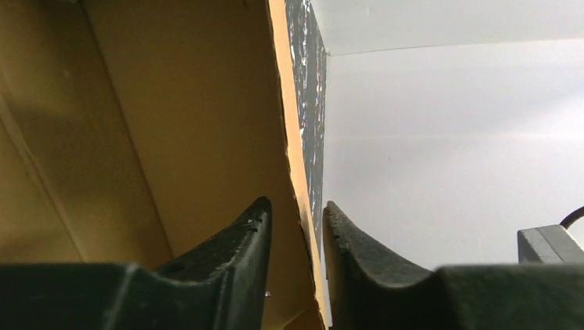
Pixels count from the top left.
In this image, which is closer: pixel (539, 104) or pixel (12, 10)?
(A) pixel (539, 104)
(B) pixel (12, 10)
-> B
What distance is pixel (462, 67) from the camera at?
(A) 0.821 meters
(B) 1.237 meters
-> A
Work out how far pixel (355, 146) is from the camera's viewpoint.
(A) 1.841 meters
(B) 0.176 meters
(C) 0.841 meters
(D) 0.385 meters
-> C
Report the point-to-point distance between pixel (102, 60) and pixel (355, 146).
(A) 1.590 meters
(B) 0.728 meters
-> B
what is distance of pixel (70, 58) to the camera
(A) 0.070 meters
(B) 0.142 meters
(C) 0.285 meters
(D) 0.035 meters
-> B
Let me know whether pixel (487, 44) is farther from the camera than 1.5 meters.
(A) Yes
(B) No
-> B
